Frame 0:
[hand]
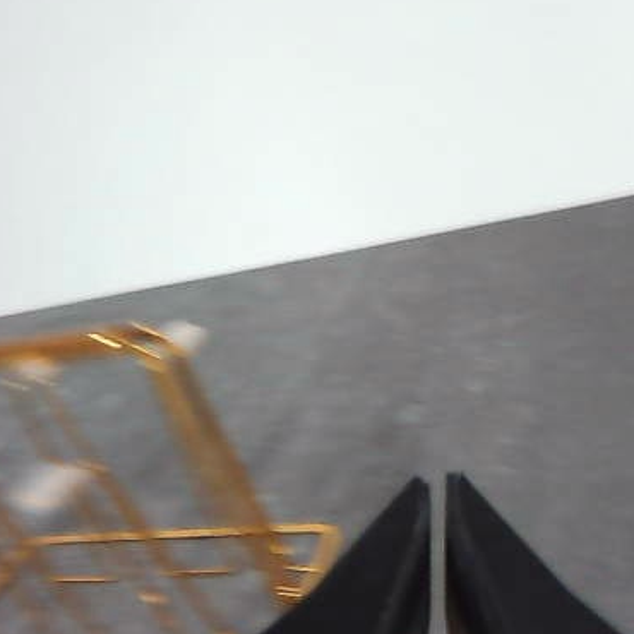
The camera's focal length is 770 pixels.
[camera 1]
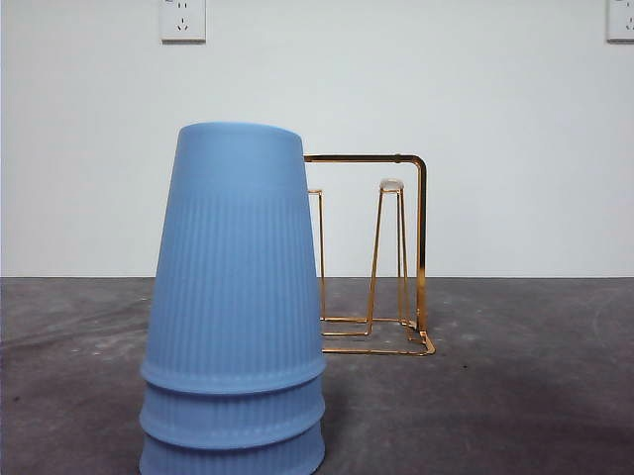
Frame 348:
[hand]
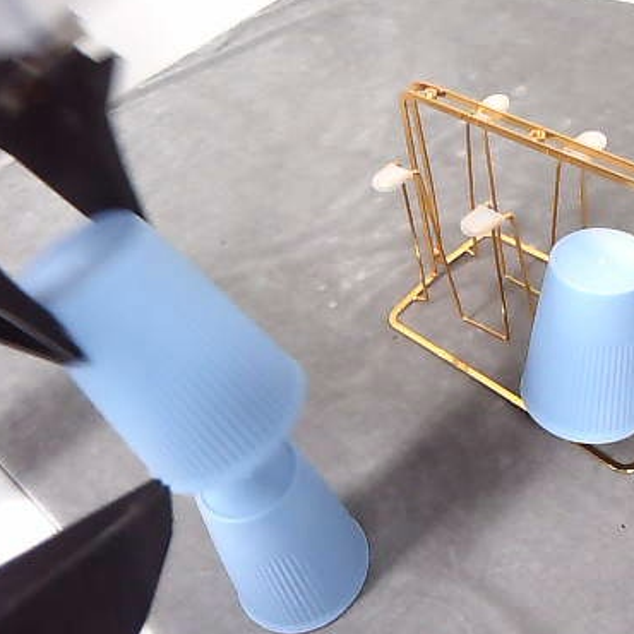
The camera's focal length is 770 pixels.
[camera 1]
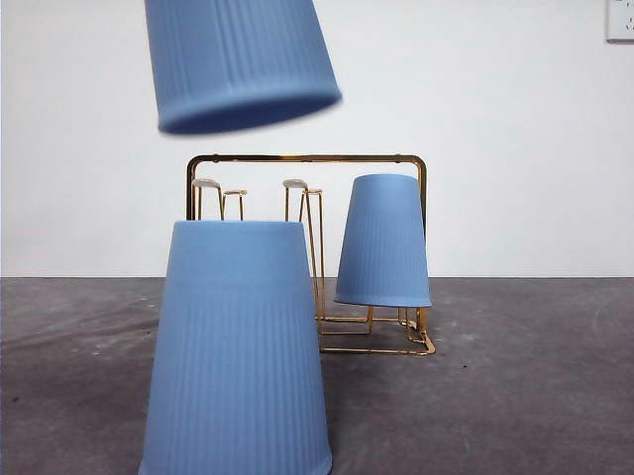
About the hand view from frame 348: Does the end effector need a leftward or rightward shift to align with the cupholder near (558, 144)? Should be right.
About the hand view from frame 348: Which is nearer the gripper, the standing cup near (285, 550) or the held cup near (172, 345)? Closer one's the held cup.
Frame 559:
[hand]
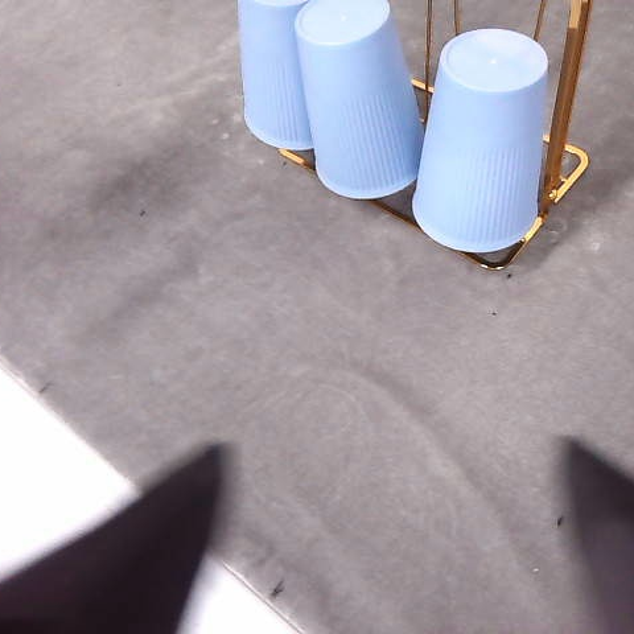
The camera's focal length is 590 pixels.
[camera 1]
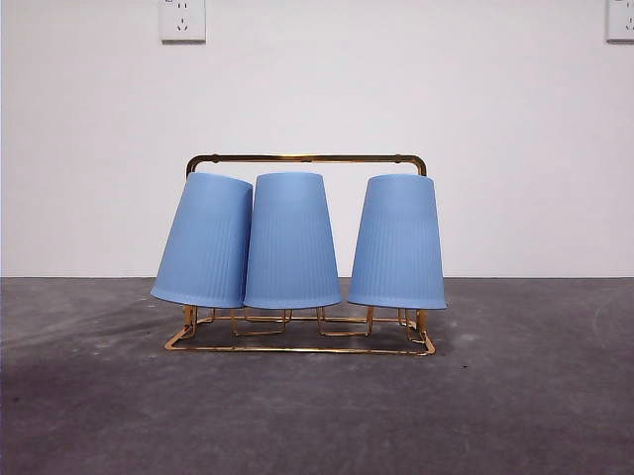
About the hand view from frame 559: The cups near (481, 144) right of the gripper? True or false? True.
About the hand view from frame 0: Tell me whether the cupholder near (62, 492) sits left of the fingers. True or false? True.
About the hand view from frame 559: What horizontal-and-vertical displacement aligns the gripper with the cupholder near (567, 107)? Shift it 105 mm right and 58 mm up.
